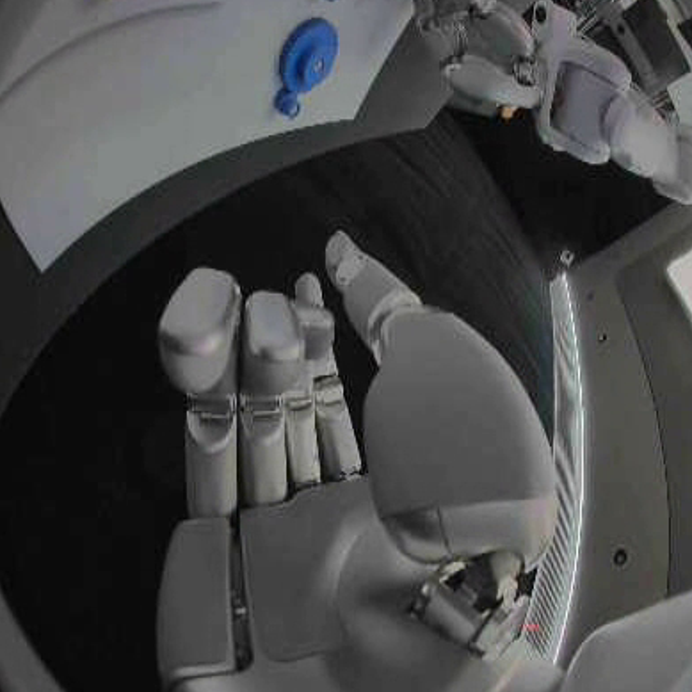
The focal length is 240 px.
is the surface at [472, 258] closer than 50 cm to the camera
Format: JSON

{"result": false}

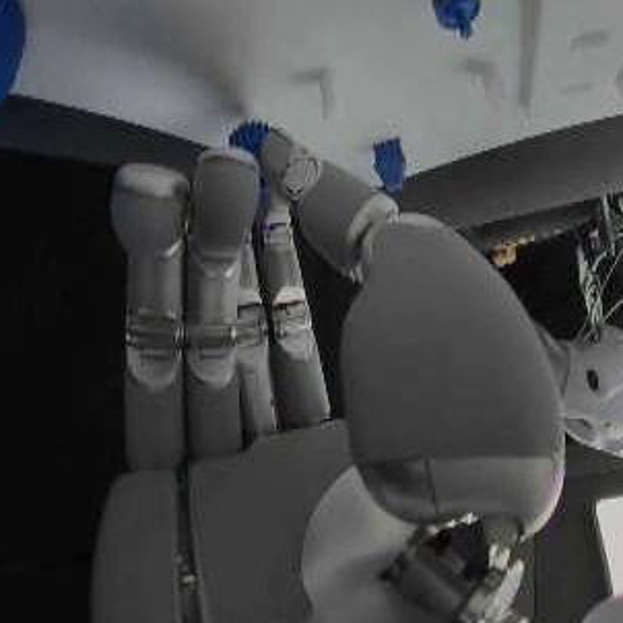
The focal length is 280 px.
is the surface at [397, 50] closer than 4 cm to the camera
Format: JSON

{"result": false}

